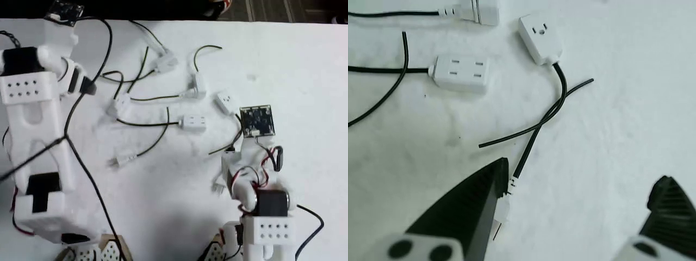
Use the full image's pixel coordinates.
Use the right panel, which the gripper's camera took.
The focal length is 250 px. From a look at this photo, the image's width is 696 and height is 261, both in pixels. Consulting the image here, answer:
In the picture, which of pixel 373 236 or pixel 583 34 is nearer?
pixel 373 236

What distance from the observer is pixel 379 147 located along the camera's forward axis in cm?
22.1

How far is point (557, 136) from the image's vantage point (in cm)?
23.2

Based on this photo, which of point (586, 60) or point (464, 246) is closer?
point (464, 246)

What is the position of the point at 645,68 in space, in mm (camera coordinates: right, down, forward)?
(130, -60, 255)

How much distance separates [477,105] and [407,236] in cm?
17.0

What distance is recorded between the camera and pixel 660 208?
0.093m

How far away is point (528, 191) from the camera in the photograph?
21.8cm

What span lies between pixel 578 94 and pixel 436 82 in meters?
0.136

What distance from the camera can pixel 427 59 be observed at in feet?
0.806

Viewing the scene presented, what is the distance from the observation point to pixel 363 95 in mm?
233

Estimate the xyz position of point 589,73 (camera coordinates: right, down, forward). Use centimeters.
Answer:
(7.2, -5.4, 25.1)

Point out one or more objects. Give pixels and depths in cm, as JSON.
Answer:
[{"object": "loose plug", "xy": [503, 210], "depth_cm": 21.1}, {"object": "single socket", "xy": [538, 35], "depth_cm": 23.6}]

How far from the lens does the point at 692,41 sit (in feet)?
0.877

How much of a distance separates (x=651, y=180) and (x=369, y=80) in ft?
0.919

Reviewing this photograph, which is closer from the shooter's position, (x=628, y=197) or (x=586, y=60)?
(x=628, y=197)

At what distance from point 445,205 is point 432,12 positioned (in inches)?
8.57

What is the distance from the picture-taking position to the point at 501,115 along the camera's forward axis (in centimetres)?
23.4
